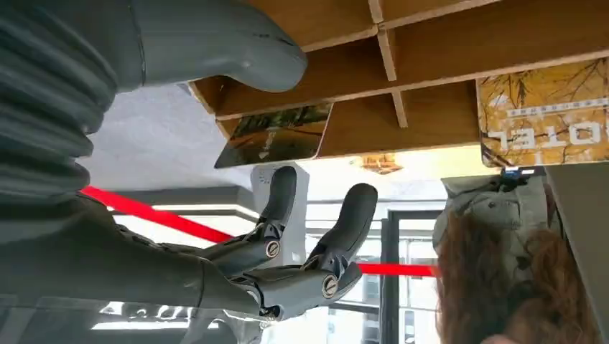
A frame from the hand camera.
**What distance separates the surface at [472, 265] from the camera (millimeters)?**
About 695 mm

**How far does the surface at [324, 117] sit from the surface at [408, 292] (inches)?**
About 145.5 in

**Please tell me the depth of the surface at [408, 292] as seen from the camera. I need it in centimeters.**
About 339.7 cm

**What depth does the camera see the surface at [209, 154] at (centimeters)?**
About 269.1 cm

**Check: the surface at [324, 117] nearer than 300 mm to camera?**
Yes

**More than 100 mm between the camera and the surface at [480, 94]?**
Yes

